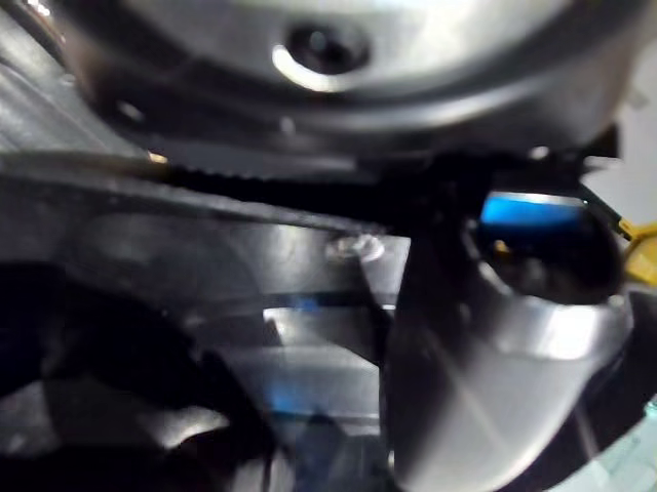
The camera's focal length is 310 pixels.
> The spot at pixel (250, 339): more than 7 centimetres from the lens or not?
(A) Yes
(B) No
A
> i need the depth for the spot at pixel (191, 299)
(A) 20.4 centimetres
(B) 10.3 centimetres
B
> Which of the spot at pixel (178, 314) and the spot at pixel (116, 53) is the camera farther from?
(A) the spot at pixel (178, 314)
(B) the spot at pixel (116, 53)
A
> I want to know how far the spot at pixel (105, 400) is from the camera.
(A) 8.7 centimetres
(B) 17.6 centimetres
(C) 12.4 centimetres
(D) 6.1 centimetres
A
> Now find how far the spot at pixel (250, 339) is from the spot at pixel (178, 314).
2.6 centimetres
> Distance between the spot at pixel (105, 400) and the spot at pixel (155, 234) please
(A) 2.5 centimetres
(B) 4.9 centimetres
B
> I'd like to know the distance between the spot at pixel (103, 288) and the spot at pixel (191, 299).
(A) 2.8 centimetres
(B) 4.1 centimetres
A
